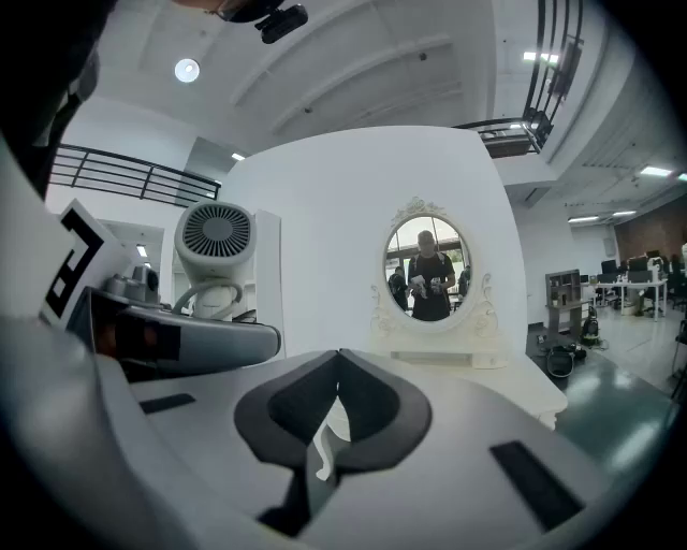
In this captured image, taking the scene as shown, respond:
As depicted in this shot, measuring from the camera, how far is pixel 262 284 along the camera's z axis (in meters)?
1.226

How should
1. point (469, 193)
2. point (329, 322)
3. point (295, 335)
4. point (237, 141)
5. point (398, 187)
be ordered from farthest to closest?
point (237, 141)
point (295, 335)
point (329, 322)
point (398, 187)
point (469, 193)

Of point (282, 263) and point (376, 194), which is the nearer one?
point (376, 194)

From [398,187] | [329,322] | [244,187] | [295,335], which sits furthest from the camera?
[244,187]

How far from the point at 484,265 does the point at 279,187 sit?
70.89 inches

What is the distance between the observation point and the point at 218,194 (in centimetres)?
284.7

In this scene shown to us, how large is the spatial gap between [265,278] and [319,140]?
133.8 centimetres

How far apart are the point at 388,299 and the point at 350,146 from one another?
1134 millimetres

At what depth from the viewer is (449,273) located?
72.6 centimetres

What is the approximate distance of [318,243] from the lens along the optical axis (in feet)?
3.791

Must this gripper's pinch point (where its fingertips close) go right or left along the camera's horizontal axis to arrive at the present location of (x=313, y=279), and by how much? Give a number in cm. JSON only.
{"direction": "left", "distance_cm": 21.0}

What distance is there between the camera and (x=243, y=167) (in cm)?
218.3

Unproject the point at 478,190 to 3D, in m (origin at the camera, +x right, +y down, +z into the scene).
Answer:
(0.683, -0.416, 0.630)

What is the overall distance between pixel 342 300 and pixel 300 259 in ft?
1.660

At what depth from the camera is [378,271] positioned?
0.896 metres

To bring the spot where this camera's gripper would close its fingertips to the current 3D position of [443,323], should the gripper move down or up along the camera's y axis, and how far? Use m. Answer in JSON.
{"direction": "down", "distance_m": 0.199}

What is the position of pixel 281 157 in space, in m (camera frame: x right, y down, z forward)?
(-0.703, -1.305, 1.541)

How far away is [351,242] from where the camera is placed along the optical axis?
1.000 meters

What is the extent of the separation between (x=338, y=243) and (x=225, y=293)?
97.2cm

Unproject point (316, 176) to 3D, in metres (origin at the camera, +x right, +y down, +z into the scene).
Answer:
(-0.229, -0.794, 1.217)

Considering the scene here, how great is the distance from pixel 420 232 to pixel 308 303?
2.917 ft

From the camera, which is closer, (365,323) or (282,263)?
(365,323)

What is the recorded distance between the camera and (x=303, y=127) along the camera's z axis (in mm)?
2887

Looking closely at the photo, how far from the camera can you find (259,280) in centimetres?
120.8

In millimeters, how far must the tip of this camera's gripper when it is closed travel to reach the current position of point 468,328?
827

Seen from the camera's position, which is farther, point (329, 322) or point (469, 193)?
point (329, 322)

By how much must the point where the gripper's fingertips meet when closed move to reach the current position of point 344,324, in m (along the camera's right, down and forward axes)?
(0.008, 0.281, 0.894)
